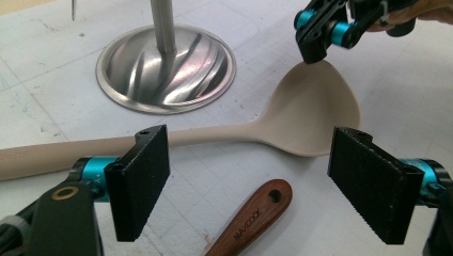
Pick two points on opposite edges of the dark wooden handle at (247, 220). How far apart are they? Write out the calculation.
True span ≈ 2.1 cm
Endpoints: (238, 211), (261, 234)
Apparent span = √((261 − 238)² + (234 − 211)²) = 33 px
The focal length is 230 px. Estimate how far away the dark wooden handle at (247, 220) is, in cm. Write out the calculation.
Depth = focal length × true span / apparent span = 230 × 2.1 / 33 = 14.6 cm
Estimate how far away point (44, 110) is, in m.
0.205
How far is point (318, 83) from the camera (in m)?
0.196
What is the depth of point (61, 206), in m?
0.057
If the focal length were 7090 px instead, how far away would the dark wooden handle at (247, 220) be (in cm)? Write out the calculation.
Depth = focal length × true span / apparent span = 7090 × 2.1 / 33 = 451.2 cm
